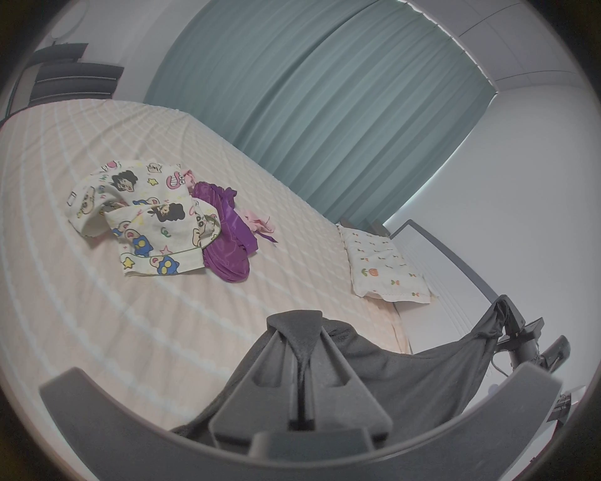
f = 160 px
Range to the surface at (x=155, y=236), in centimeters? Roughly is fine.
Looks like 23 centimeters.

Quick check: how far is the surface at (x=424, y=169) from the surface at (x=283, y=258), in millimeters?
It's about 1604 millimeters.

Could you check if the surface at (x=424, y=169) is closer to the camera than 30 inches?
no

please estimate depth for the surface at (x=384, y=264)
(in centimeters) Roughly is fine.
Approximately 76 centimeters.

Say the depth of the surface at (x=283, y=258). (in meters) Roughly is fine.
Depth: 0.50 meters.

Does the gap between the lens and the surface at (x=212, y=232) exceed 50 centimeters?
no

